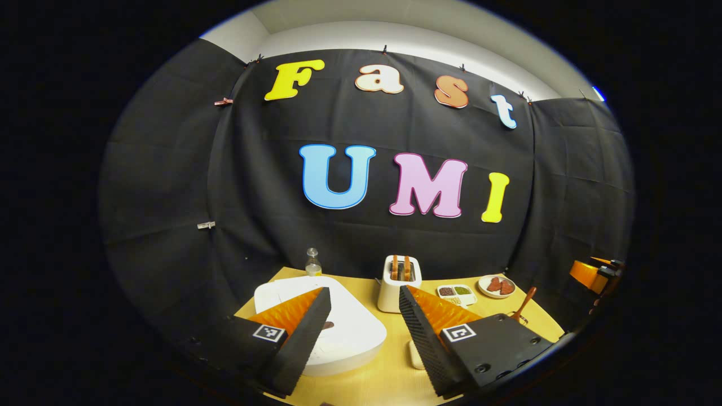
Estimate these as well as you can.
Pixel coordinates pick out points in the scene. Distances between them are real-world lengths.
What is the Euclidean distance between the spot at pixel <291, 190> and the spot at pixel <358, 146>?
About 37.1 centimeters.
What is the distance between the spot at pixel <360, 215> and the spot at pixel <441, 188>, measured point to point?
About 39.2 centimeters.
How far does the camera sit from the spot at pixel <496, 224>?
About 77.9 centimeters.
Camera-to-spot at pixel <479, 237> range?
About 79.4 centimeters.
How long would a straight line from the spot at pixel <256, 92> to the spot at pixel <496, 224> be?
About 154.0 centimeters.
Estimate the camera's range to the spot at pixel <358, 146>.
About 74.4 centimeters.
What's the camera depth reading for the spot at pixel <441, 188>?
About 76.1 centimeters.
